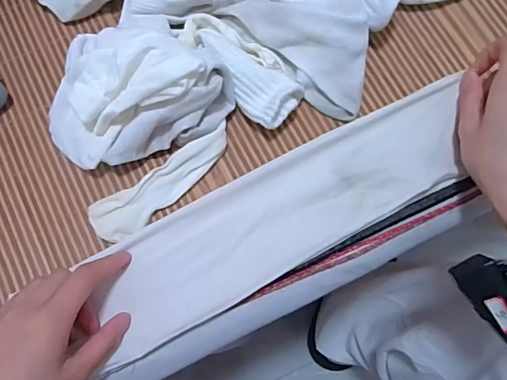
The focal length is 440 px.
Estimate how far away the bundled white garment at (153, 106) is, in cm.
35.2
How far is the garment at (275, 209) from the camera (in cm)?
35.9
